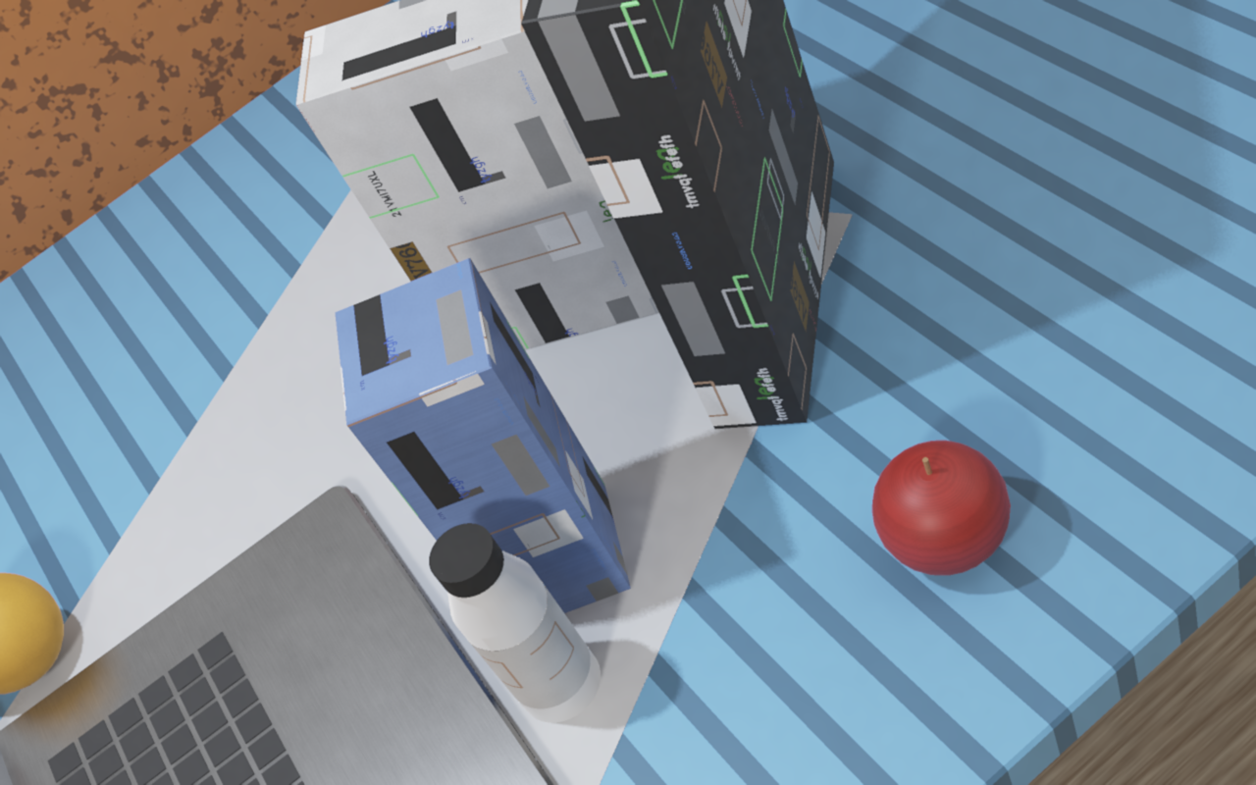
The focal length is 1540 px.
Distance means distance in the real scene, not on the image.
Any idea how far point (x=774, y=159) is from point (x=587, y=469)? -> The estimated distance from point (x=587, y=469) to point (x=774, y=159) is 7.2 in.
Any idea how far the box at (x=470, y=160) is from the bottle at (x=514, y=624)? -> The estimated distance from the bottle at (x=514, y=624) to the box at (x=470, y=160) is 9.8 in.
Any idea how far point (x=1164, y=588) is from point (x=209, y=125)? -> The estimated distance from point (x=209, y=125) to point (x=1164, y=588) is 30.6 in.
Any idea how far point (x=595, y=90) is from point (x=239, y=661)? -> The estimated distance from point (x=239, y=661) to point (x=595, y=90) is 14.6 in.
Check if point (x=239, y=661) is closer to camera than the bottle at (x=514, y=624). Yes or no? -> no
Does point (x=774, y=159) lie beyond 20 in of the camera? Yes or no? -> yes
